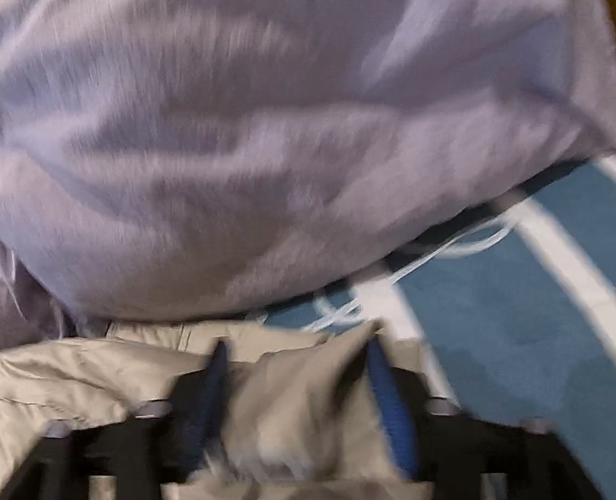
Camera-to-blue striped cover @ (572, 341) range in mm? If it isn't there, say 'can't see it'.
146 millimeters
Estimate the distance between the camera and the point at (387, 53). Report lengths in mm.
167 millimeters
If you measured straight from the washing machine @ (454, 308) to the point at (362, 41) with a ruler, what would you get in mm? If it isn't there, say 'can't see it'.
can't see it
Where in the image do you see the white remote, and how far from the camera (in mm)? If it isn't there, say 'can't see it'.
can't see it
